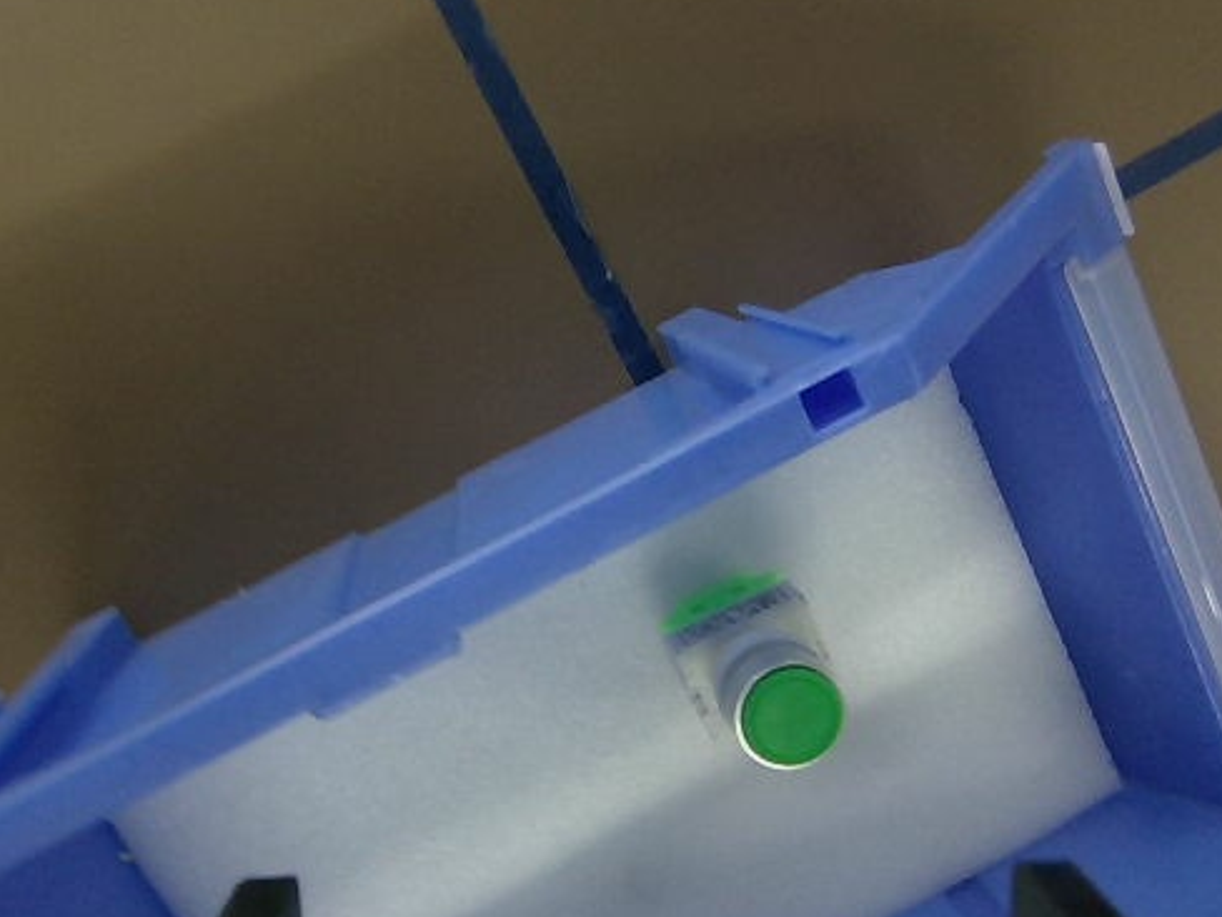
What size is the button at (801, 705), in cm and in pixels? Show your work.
True span: about 2.8 cm
Edge pixels: (753, 754), (828, 679)
Apparent span = sqrt((828 - 753)^2 + (754 - 679)^2) = 106 px
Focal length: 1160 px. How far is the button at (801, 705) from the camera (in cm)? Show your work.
Depth = focal length * true span / apparent span = 1160 * 2.8 / 106 = 30.6 cm
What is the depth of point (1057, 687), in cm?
36.3
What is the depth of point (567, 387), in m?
0.343
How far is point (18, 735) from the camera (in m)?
0.268
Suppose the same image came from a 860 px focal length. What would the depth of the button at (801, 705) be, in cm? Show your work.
Depth = focal length * true span / apparent span = 860 * 2.8 / 106 = 22.7 cm
